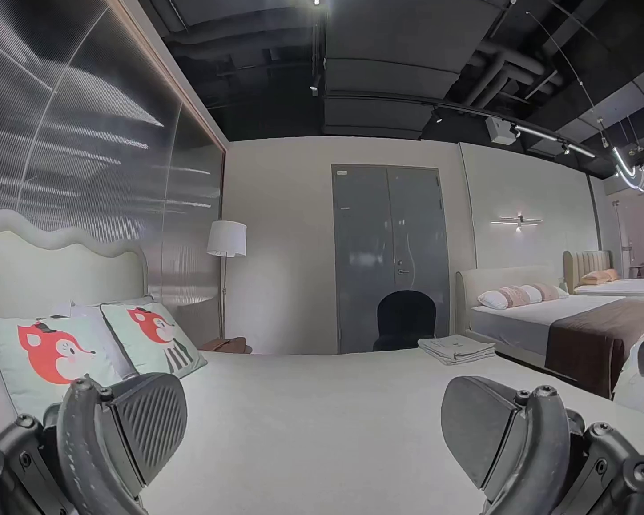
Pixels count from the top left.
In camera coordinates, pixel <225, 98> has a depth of 3.169 m.
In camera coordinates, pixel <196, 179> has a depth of 2.278 m.
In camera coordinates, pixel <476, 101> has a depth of 2.934 m.
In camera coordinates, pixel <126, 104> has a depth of 1.120 m.
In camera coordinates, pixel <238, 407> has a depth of 0.693 m.
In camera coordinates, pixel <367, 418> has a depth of 0.631 m.
